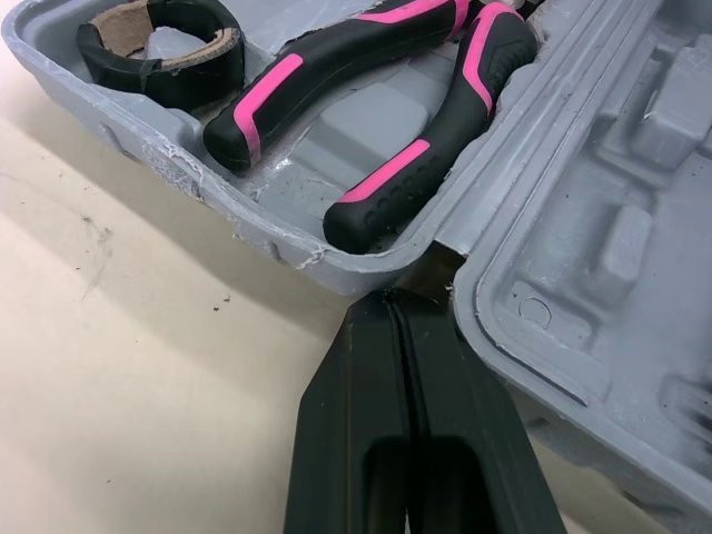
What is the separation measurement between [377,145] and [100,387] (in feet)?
0.280

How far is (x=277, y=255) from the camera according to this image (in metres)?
0.095

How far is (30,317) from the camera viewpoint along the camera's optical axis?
0.096 meters

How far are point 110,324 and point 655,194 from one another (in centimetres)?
14.4

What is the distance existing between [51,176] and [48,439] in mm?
69

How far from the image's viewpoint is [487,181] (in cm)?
10.0

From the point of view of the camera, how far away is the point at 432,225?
0.091 meters

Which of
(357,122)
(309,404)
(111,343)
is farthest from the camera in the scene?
(357,122)

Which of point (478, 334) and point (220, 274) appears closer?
point (478, 334)

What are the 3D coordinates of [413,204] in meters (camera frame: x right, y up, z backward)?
(0.014, 0.014, -0.100)

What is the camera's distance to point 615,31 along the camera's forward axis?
0.453 feet

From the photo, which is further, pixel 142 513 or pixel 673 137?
pixel 673 137

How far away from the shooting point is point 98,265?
4.09 inches

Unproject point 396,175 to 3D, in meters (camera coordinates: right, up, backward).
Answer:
(0.010, 0.020, -0.098)

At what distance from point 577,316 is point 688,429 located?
0.099 ft

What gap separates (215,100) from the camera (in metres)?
0.115

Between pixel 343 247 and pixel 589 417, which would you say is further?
pixel 343 247

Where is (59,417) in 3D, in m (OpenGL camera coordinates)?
(-0.059, -0.031, -0.086)

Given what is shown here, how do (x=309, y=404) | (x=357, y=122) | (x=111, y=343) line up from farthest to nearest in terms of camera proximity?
1. (x=357, y=122)
2. (x=111, y=343)
3. (x=309, y=404)

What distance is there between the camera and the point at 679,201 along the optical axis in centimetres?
11.8

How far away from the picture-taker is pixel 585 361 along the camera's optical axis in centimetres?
7.8

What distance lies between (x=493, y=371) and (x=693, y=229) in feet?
0.265

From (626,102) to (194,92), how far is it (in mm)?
123
